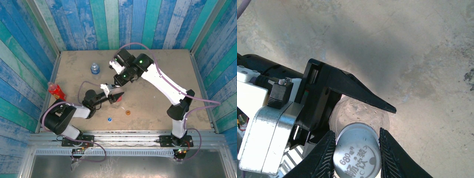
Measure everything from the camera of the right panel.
1. What's the depth of the white cap at pixel (356, 155) in this frame?
1: 83 millimetres 2: 134 millimetres 3: 216 millimetres
1: 83 millimetres
